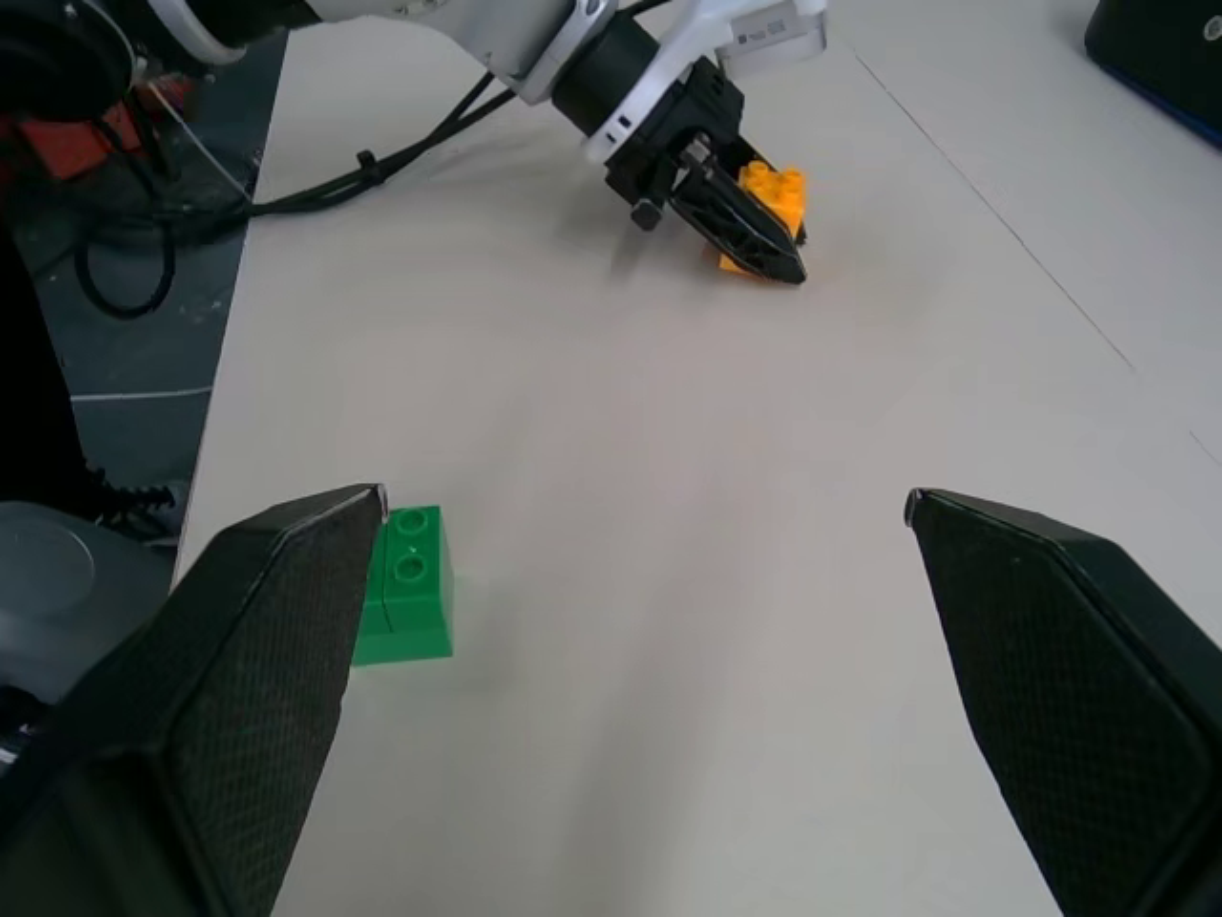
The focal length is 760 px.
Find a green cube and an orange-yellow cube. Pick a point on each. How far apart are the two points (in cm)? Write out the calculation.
Green cube: at (409, 593), depth ≈ 19.8 cm
Orange-yellow cube: at (778, 190), depth ≈ 33.1 cm
Difference across the image ≈ 20.0 cm
Depth difference = 33.1 − 19.8 = 13.3 cm
Total distance = √(difference across the image² + depth difference²) = √(20.0² + 13.3²) = 24.0 cm
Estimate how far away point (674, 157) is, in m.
0.307
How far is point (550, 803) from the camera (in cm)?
20.5
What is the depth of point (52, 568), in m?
0.363
